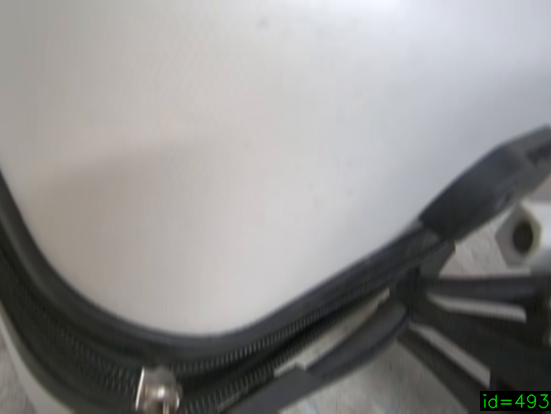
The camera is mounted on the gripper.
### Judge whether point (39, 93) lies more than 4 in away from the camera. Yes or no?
no

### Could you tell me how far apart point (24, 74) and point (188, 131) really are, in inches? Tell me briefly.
My estimate is 1.4 in.

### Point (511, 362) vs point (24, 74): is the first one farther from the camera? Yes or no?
yes

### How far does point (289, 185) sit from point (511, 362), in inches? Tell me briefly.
7.8 in or so.

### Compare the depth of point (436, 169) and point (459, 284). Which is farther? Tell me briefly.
Point (459, 284), by depth.

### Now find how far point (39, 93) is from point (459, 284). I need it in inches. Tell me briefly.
~9.4 in

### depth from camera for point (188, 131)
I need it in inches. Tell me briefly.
That's 2.3 in.

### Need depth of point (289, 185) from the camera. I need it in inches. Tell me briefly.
The camera is 2.8 in from point (289, 185).

